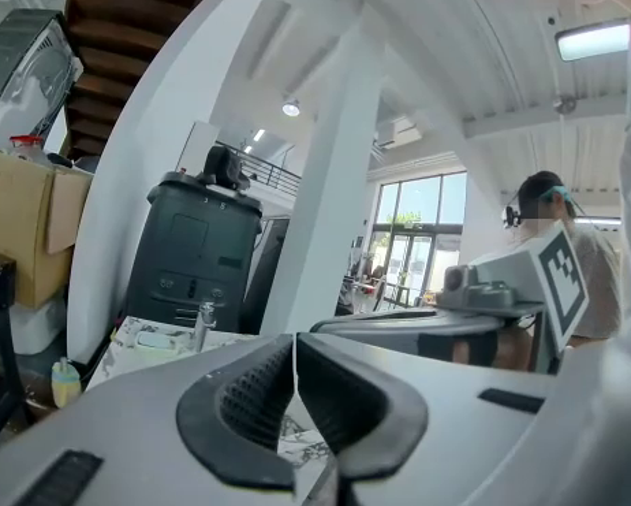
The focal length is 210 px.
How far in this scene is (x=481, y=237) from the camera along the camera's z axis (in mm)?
4614

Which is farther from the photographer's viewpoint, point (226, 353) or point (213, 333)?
point (213, 333)

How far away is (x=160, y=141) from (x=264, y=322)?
1.17 meters

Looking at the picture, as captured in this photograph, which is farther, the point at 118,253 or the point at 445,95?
the point at 445,95

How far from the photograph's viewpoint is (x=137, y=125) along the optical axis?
21.30 inches

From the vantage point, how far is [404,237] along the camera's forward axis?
6674 mm

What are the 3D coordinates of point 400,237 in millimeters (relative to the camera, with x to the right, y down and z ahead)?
(2898, -508, 6787)

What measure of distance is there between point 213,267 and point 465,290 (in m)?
0.93

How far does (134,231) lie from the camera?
93.9cm

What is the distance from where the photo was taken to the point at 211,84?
5.167 ft

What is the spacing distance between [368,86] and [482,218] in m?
5.55

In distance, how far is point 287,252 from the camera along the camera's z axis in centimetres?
91.8

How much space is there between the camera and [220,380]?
2.44 inches

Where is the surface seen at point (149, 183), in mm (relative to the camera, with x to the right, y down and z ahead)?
(-1007, -412, 981)

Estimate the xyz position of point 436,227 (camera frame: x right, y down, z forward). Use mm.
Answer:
(3722, -729, 5909)

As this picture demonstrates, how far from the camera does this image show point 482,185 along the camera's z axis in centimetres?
250.2

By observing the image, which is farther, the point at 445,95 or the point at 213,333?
the point at 445,95

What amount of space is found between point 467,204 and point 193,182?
21.303 ft

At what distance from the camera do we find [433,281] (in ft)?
18.68

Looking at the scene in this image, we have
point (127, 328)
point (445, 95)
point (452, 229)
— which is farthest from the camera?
point (452, 229)

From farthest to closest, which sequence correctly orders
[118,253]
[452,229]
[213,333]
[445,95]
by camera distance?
[452,229] → [445,95] → [118,253] → [213,333]

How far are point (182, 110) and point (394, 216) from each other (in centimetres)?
709.5

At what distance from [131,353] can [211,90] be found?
2.66 metres
